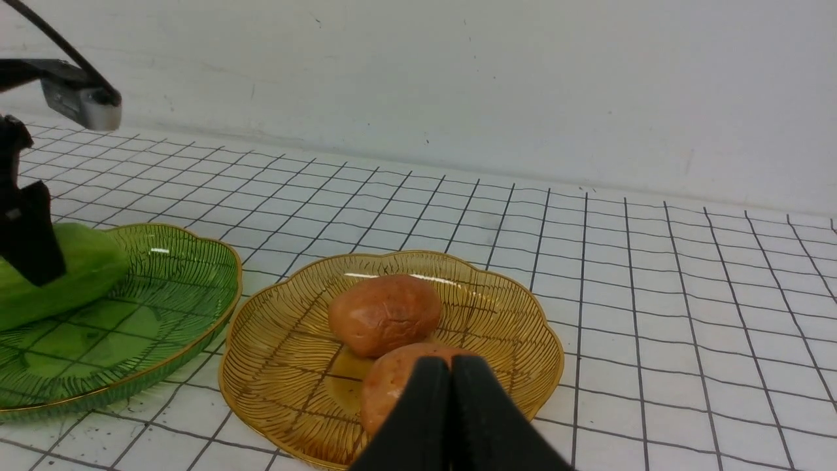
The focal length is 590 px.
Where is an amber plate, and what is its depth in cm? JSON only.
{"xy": [289, 371], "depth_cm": 47.2}
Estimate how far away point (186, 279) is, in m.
0.571
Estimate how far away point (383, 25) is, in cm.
78.2
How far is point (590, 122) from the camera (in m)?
0.770
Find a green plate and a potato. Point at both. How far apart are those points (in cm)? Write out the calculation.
Green plate: pixel (85, 357), depth: about 48.3 cm
Potato: pixel (384, 313), depth: about 46.1 cm
Difference in the image plane: about 24.7 cm
Depth difference = 48.3 - 46.1 = 2.2 cm
Straight-line distance = sqrt(difference in the image plane^2 + depth difference^2) = sqrt(24.7^2 + 2.2^2) = 24.8 cm
